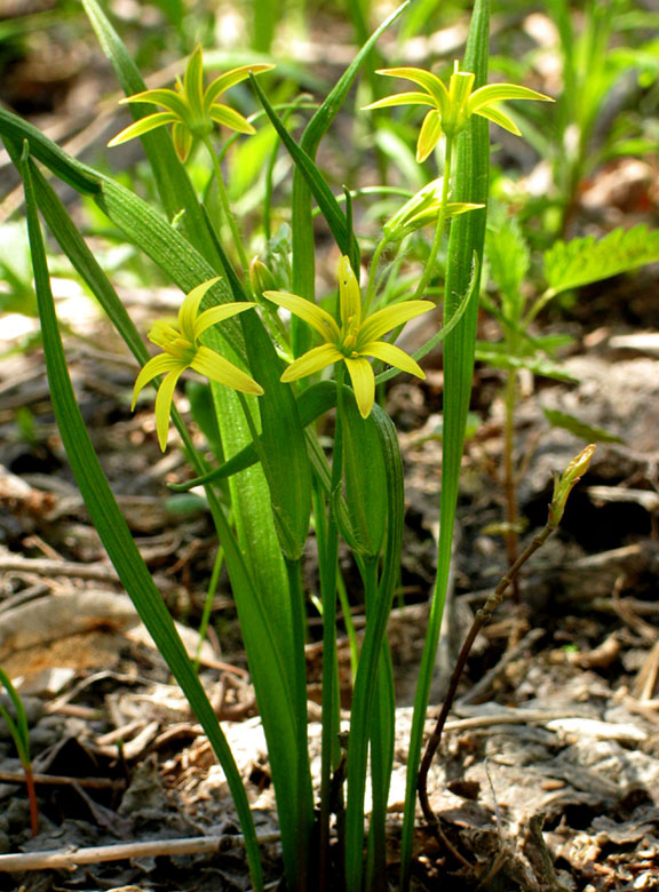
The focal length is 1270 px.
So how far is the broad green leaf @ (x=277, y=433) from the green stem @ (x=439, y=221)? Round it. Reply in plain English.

Straight-line distance, the broad green leaf @ (x=277, y=433) to the green stem @ (x=439, y=221): 4 cm.

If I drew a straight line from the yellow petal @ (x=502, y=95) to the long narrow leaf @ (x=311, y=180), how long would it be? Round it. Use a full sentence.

A straight line from the yellow petal @ (x=502, y=95) to the long narrow leaf @ (x=311, y=180) would be 3 cm long.

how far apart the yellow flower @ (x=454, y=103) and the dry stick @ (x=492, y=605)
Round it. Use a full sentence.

A string stretched from the yellow flower @ (x=454, y=103) to the dry stick @ (x=492, y=605) would measure 7 cm.

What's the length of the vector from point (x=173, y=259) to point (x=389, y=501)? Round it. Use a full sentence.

Measured point to point, point (x=173, y=259) and point (x=389, y=501) are 5 cm apart.

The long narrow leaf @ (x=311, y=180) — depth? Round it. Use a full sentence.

In camera coordinates, the long narrow leaf @ (x=311, y=180) has a depth of 17 cm.

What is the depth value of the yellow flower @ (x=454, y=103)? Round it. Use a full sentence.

The yellow flower @ (x=454, y=103) appears at a camera distance of 18 cm.

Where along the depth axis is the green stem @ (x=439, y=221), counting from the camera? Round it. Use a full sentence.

The range from the camera to the green stem @ (x=439, y=221) is 18 cm.

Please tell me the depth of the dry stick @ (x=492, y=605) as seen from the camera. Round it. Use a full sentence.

The z-distance from the camera to the dry stick @ (x=492, y=605) is 19 cm.

